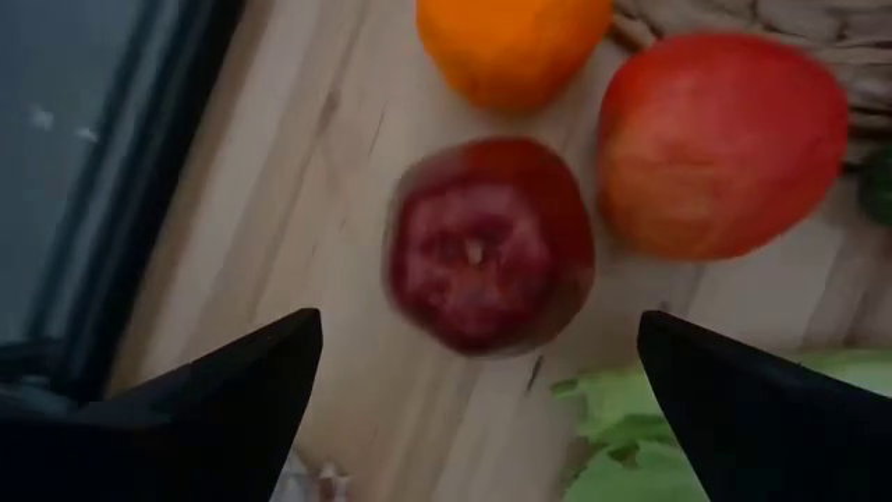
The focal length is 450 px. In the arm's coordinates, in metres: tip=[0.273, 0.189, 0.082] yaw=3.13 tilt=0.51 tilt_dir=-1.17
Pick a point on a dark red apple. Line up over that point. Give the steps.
Dark red apple: pixel (487, 244)
Going straight down, the gripper lands at: (492, 333)
Offset right in the picture ≈ 0.000 m
Offset up in the picture ≈ 0.021 m
Picture right, in the arm's axes = (cos(yaw), sin(yaw)) = (cos(3.13), sin(3.13)) = (-1.000, 0.012)
Picture up, in the arm's axes = (-sin(yaw), cos(yaw)) = (-0.012, -1.000)
Move = offset right × picture right + offset up × picture up = 0.000 × (-1.000, 0.012) + 0.021 × (-0.012, -1.000) = (0.000, -0.021) m
Goal = tip + move = (0.273, 0.189) + (0.000, -0.021) = (0.273, 0.168) m
Length of the move = √(0.000² + (-0.021)²) = 0.021 m
Already lined up (within 0.02 m)? 0.021 ≥ 0.02, so no
